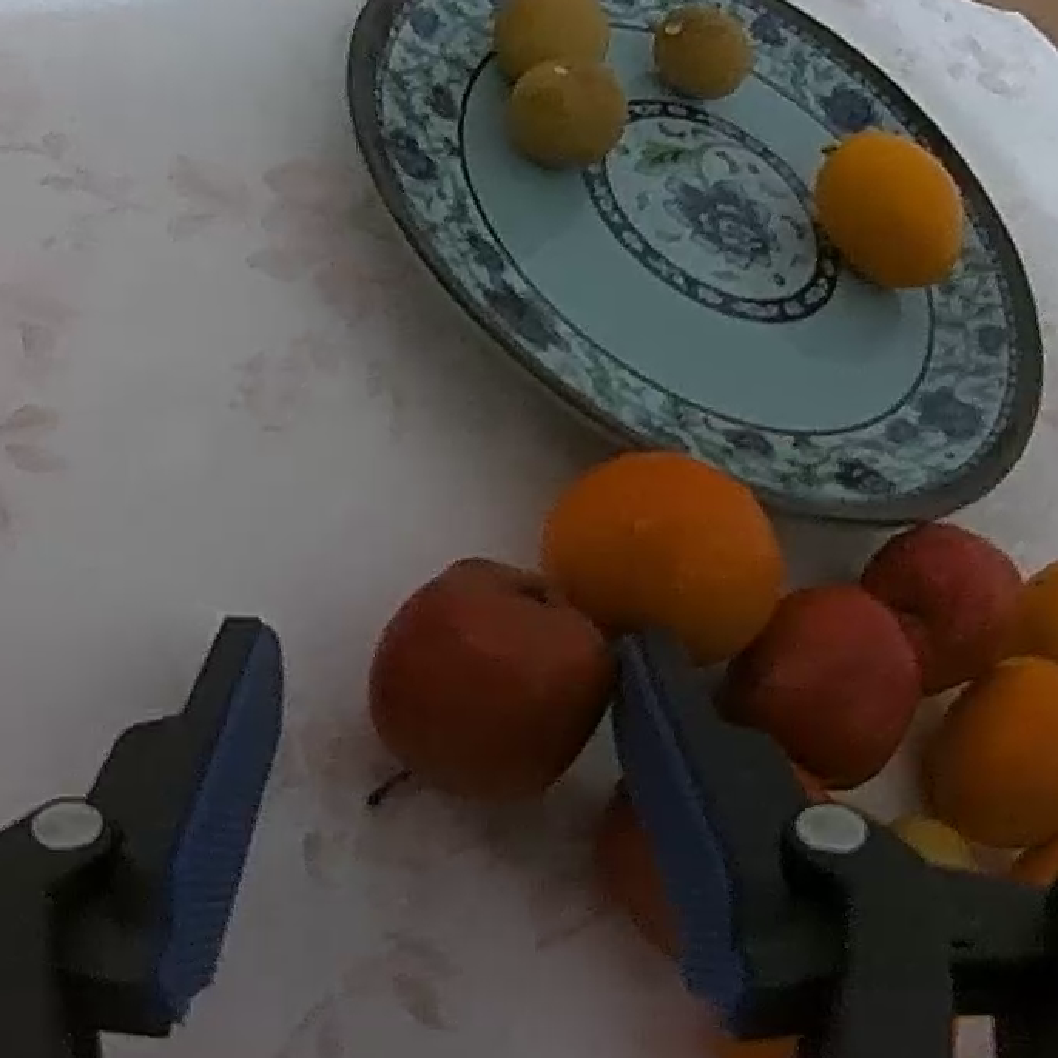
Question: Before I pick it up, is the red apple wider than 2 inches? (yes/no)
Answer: no

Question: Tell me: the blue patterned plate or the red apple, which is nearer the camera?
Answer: Looks like the red apple.

